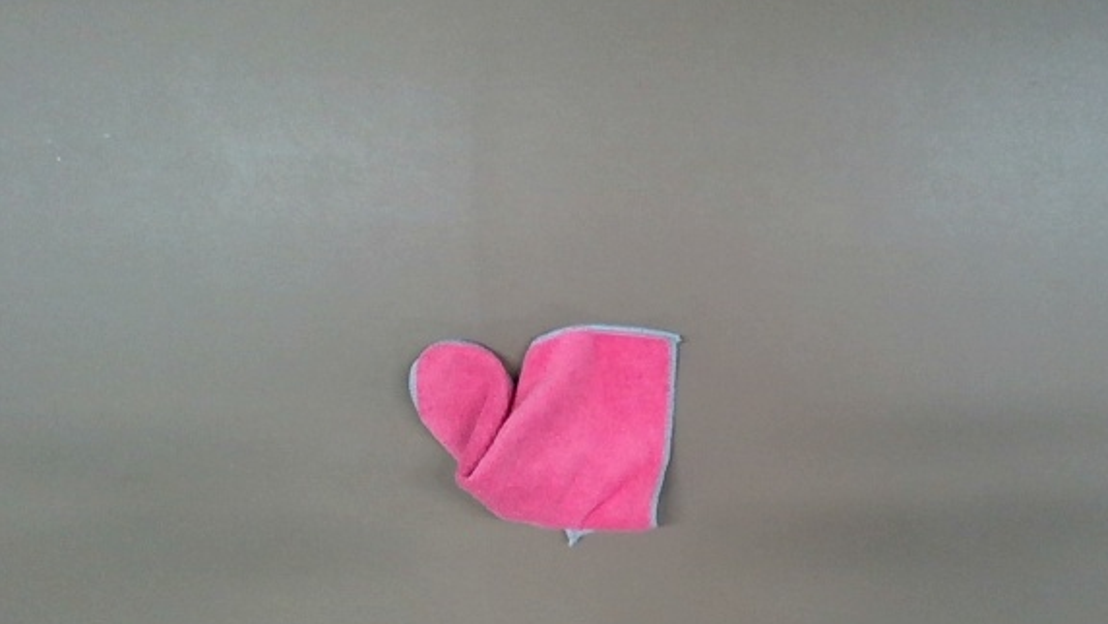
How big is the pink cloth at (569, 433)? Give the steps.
Real size ≈ 17.7 cm
Edges: (428, 424), (671, 440)
Apparent size = √((671 - 428)² + (440 - 424)²) = 244 px
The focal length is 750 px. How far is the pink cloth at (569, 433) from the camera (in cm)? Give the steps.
Distance from the camera = focal length × real size / apparent size = 750 × 17.7 / 244 = 54.4 cm
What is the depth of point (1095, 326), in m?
0.539
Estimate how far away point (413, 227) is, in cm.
53.3
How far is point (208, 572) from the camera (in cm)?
57.9
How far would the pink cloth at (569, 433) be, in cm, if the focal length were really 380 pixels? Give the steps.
Distance from the camera = focal length × real size / apparent size = 380 × 17.7 / 244 = 27.6 cm
